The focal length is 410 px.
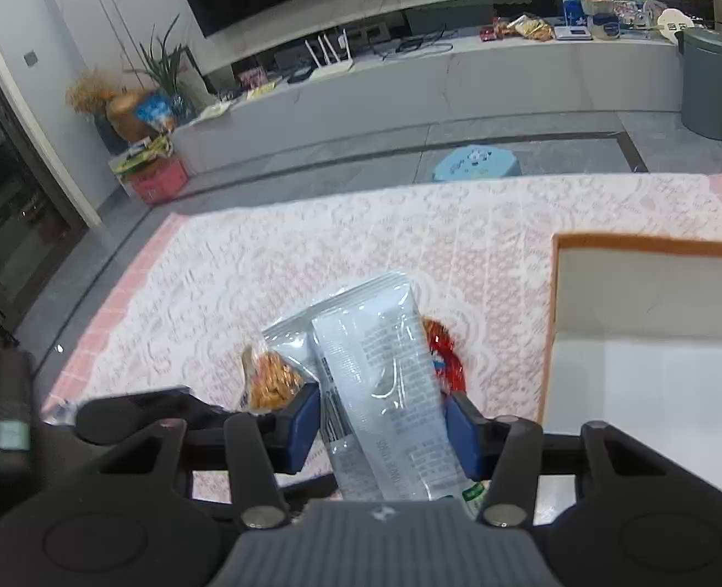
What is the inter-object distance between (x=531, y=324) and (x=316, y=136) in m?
1.660

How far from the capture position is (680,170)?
97.8 cm

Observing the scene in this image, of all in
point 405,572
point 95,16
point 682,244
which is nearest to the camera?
point 405,572

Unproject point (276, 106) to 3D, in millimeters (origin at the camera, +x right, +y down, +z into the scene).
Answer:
(-393, -846, 1712)

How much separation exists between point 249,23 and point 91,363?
5.883 ft

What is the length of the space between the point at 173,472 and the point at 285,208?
60.5 cm

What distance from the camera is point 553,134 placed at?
1.304 m

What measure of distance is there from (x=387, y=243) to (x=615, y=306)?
0.928ft

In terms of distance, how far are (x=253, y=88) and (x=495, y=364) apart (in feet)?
6.578

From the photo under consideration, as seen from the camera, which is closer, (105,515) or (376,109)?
(105,515)

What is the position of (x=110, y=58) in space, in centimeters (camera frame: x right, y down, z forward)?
(-154.4, -142.3, 185.7)

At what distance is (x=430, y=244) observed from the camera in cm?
47.1

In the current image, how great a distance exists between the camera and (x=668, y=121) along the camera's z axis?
1.168m

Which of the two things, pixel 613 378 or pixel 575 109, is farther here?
pixel 575 109

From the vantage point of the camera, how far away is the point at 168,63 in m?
1.774

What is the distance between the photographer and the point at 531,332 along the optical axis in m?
0.345

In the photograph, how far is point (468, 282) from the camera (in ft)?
1.350

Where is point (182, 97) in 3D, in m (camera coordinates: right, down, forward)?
(-0.981, -1.055, 1.905)

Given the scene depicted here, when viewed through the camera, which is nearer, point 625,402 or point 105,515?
point 105,515

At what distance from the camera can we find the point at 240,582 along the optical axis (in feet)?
0.131

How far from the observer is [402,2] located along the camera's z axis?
4.741 ft

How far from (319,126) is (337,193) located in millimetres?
503

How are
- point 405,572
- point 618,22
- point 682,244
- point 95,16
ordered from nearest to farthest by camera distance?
1. point 405,572
2. point 682,244
3. point 618,22
4. point 95,16
